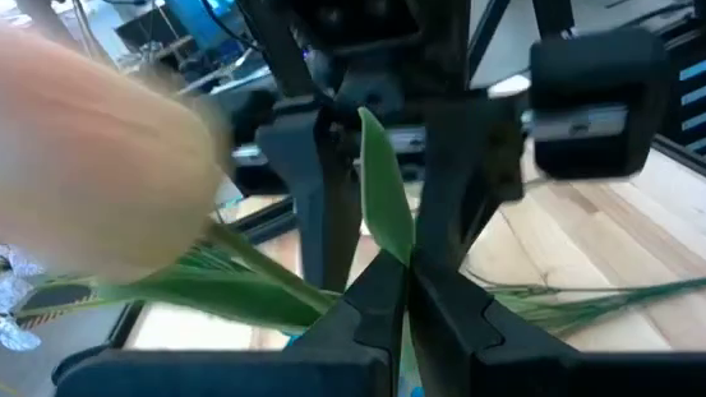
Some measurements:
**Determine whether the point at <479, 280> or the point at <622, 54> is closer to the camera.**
That would be the point at <622, 54>.

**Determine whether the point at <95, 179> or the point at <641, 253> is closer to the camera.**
That would be the point at <95, 179>.

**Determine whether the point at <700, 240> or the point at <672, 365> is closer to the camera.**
That would be the point at <672, 365>.

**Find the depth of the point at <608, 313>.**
0.322 metres, roughly.

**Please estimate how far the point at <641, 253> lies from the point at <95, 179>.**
They're about 0.408 metres apart.

